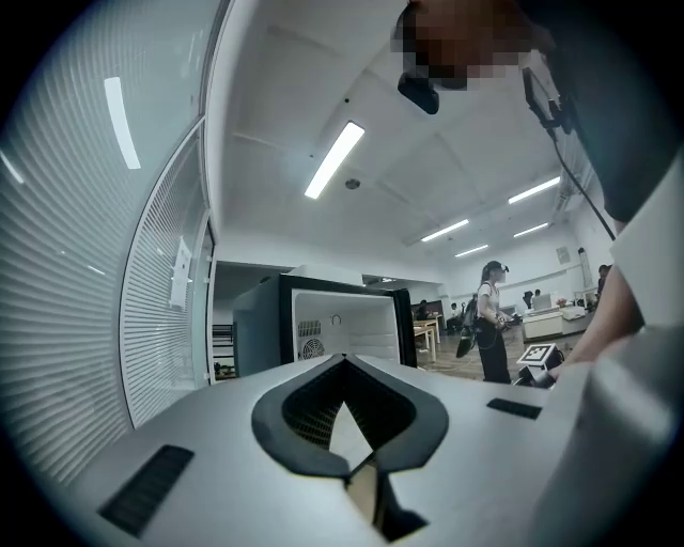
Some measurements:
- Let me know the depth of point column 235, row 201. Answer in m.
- Looks like 2.60m.
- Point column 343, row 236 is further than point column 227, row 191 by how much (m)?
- About 1.83m.
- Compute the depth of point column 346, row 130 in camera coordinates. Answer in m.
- That's 1.31m.
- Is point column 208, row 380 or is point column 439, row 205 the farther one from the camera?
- Point column 439, row 205, by depth.
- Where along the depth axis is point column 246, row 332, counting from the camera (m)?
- I'd estimate 0.34m.
